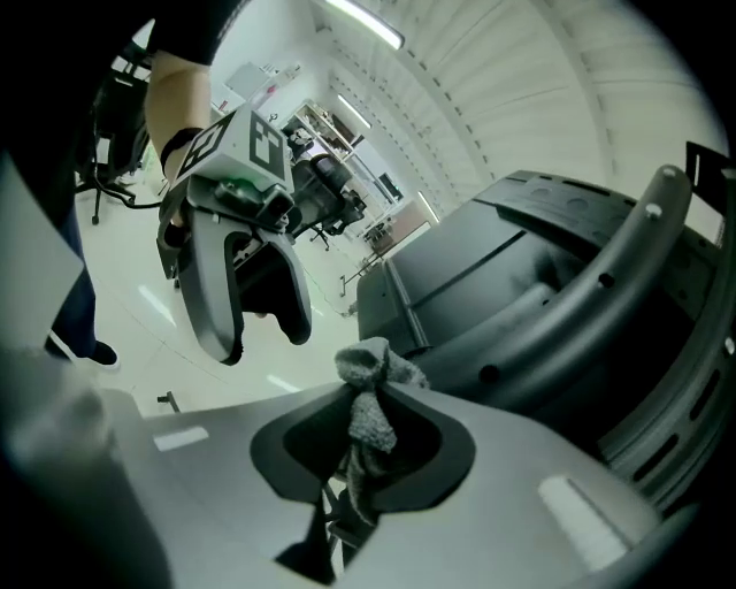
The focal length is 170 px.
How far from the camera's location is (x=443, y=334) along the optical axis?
0.263 metres

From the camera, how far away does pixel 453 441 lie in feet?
0.145

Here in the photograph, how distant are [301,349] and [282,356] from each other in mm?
229

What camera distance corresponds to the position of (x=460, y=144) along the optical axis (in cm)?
182.9

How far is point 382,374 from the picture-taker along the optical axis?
10.0 centimetres

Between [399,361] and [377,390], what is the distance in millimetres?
25

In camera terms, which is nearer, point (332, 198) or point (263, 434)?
point (263, 434)

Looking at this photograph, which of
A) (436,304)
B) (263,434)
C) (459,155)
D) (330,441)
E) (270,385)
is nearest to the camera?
(263,434)

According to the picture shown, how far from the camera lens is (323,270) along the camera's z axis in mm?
2799

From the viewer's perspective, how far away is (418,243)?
1.620 ft

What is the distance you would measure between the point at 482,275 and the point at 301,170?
1.303 metres

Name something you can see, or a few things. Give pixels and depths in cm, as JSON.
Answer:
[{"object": "grey cloth", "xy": [370, 397], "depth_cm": 9.5}]

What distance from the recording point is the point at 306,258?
2.607 metres

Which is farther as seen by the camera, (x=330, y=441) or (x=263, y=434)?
(x=330, y=441)

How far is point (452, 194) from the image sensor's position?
3.503 meters

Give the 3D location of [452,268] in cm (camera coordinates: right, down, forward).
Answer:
(17.2, -5.4, 33.7)

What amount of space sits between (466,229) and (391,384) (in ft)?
1.388

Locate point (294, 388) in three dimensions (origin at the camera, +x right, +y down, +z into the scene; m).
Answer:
(-0.562, 0.709, 1.166)
